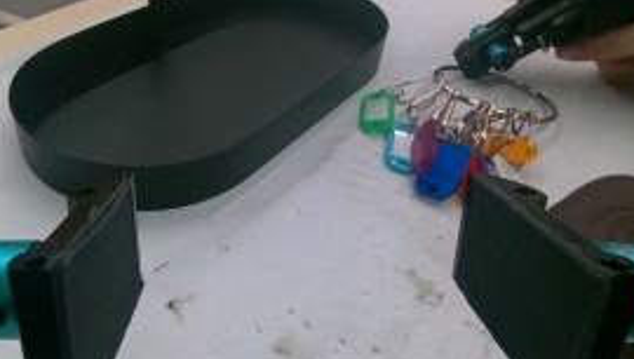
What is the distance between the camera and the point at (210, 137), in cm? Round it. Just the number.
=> 31
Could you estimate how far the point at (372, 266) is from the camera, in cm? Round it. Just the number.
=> 25
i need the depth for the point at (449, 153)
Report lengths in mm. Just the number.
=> 310
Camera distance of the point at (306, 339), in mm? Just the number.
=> 214
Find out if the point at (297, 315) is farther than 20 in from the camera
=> No.
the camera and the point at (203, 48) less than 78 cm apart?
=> Yes.
